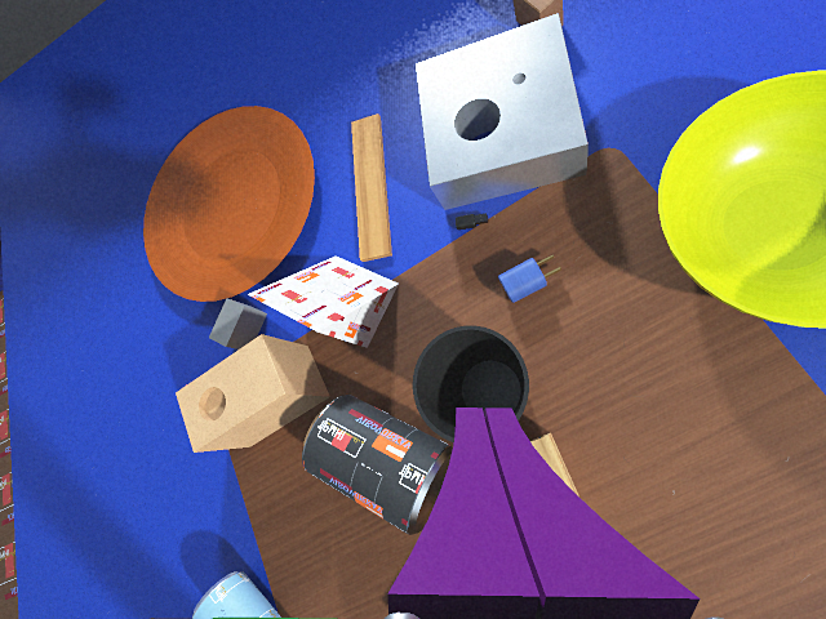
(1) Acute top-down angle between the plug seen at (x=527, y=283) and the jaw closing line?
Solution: 25 deg
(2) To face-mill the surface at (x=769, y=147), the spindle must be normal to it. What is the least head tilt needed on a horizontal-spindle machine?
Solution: 53 deg
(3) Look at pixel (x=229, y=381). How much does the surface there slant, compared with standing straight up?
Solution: 90 deg
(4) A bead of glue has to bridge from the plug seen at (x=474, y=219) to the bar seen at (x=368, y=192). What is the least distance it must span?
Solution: 7 cm
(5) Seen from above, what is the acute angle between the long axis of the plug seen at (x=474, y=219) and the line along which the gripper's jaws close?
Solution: 2 deg
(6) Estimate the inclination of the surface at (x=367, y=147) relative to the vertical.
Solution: 90 deg
